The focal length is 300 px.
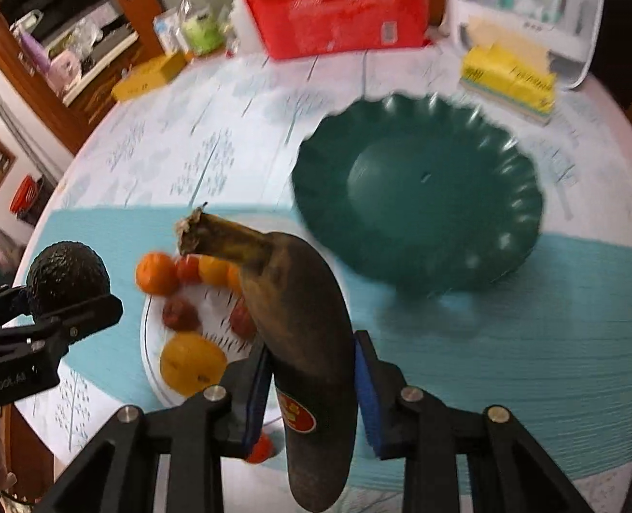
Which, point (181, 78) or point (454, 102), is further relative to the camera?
point (181, 78)

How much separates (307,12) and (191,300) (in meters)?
0.434

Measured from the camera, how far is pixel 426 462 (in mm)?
51

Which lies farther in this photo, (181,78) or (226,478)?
(181,78)

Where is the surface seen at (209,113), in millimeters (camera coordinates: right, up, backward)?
(-165, 224, -400)

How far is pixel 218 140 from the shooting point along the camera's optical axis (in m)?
0.358

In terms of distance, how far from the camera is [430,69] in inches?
14.08

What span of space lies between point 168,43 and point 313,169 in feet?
2.061

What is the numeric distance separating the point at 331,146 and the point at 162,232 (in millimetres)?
210

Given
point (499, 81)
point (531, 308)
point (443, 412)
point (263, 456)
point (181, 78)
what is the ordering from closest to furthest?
point (443, 412), point (263, 456), point (531, 308), point (499, 81), point (181, 78)

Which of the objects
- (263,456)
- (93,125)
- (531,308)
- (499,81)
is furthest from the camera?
(93,125)

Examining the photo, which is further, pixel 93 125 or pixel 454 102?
pixel 93 125

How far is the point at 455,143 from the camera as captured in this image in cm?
27.2

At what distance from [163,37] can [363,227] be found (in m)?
0.717

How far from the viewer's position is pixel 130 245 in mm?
307

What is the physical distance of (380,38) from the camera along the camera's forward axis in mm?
379

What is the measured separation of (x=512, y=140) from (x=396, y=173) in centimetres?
13.6

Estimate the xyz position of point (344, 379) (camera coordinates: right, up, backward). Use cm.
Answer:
(1.1, -4.6, -10.3)

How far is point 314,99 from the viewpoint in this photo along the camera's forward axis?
1.182ft

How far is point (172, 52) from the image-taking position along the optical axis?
1.682ft

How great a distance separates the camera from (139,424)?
60 millimetres

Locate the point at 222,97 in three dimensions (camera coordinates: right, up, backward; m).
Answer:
(-0.152, 0.262, -0.416)

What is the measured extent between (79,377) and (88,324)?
22.1 centimetres
